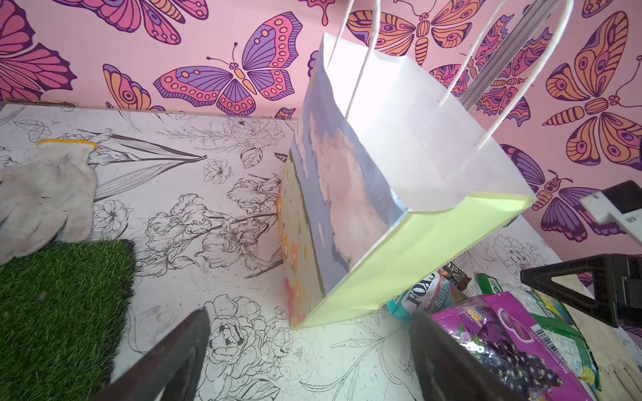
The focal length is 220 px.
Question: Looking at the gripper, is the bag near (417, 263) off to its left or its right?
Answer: The bag near (417, 263) is positioned to the gripper's right.

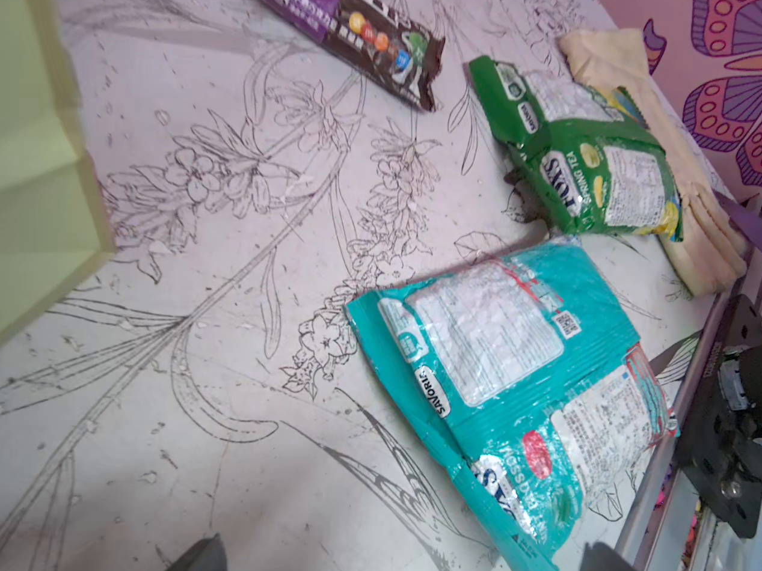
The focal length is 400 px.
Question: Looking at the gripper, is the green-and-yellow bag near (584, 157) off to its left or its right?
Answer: The green-and-yellow bag near (584, 157) is positioned to the gripper's right.

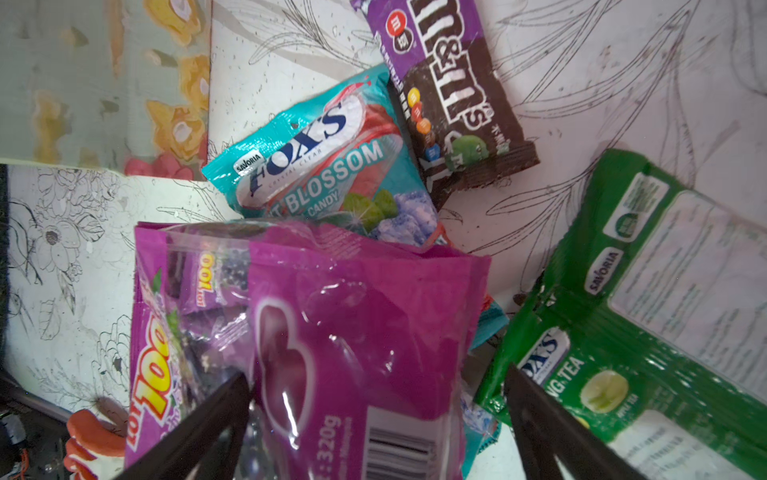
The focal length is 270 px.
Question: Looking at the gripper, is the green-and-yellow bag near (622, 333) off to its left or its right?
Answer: The green-and-yellow bag near (622, 333) is positioned to the gripper's right.

